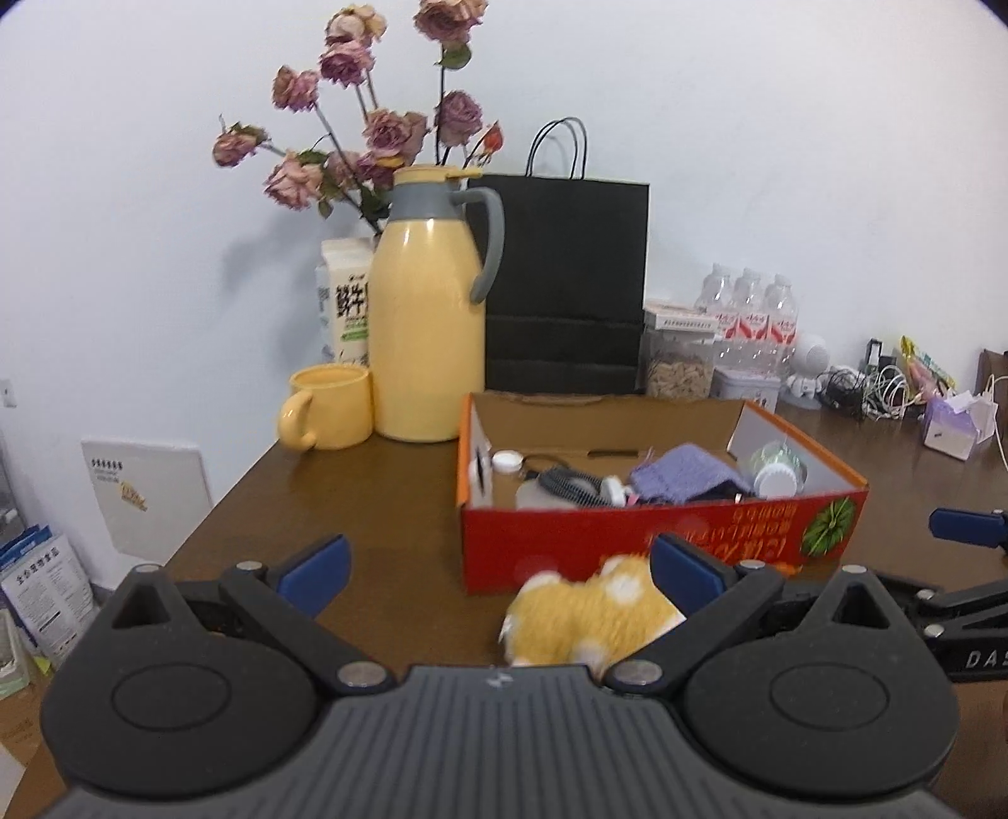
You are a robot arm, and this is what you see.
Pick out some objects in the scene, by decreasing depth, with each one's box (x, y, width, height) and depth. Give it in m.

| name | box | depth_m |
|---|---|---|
| clear plastic bottle | [694, 263, 44, 103] | 0.710 |
| clear plastic bottle | [732, 268, 39, 103] | 0.700 |
| clear plastic bottle | [764, 275, 34, 97] | 0.697 |
| clear food jar | [641, 328, 73, 71] | 0.641 |
| black paper bag | [469, 120, 180, 274] | 0.632 |
| pink dried flower | [324, 150, 36, 43] | 0.550 |
| yellow mug | [278, 364, 95, 87] | 0.494 |
| pink dried flower | [357, 152, 39, 37] | 0.493 |
| yellow thermos jug | [368, 165, 136, 277] | 0.482 |
| pink dried flower | [212, 118, 56, 49] | 0.477 |
| pink dried flower | [435, 90, 48, 57] | 0.473 |
| pink dried flower | [265, 153, 58, 57] | 0.459 |
| pink dried flower | [363, 108, 65, 57] | 0.455 |
| pink dried flower | [273, 65, 46, 47] | 0.445 |
| purple cloth | [630, 444, 122, 60] | 0.390 |
| pink dried flower | [320, 40, 55, 48] | 0.388 |
| red cardboard box | [457, 392, 411, 201] | 0.283 |
| yellow plush toy | [500, 556, 185, 121] | 0.212 |

